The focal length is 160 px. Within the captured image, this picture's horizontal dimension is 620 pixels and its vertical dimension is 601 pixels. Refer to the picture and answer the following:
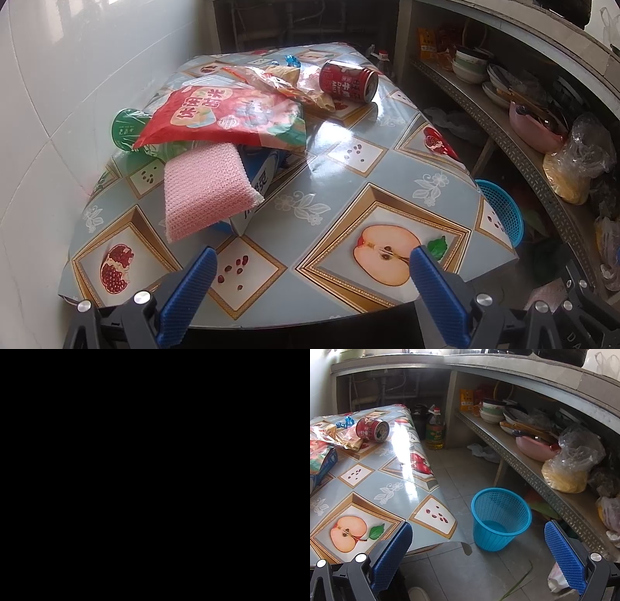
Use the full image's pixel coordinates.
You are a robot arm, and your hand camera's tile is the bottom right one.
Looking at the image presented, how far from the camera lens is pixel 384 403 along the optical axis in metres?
1.372

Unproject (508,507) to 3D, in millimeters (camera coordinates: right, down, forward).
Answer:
(206, 155, 746)

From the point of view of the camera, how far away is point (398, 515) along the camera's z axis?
0.228 meters

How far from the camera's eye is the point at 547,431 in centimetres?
73.9

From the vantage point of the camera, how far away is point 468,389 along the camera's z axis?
1.104m

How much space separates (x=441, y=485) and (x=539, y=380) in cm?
78.9

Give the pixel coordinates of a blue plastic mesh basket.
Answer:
(501,518)

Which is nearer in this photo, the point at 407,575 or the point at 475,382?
the point at 407,575

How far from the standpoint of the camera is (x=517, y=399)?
3.908ft

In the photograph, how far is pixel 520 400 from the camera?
1.169m

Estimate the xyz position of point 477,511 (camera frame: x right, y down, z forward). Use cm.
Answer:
(5.4, 16.1, 72.1)

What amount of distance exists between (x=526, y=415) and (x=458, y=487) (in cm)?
61.8

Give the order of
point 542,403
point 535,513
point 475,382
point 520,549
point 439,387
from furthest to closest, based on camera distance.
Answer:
point 439,387 > point 475,382 > point 542,403 > point 535,513 > point 520,549

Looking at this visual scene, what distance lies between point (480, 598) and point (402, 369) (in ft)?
5.554

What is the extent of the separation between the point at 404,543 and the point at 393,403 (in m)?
1.652

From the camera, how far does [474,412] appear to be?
1101 mm

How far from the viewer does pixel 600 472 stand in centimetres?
48.0
